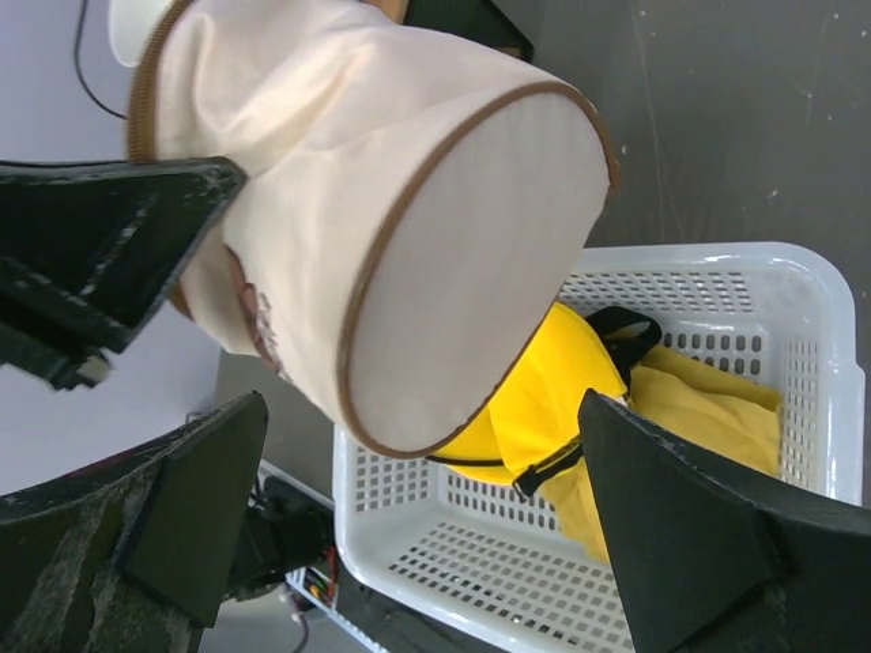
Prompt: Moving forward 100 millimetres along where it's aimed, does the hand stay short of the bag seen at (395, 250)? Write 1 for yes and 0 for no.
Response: 0

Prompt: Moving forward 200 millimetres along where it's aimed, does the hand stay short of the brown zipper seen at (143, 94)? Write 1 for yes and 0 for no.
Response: 0

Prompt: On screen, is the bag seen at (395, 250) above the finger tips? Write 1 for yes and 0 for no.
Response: 1

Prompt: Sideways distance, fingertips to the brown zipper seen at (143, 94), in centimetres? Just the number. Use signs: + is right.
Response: -10.4

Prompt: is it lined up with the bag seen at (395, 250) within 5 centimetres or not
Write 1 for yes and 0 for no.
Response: 1

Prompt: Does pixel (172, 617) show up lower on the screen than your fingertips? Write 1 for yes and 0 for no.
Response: 1

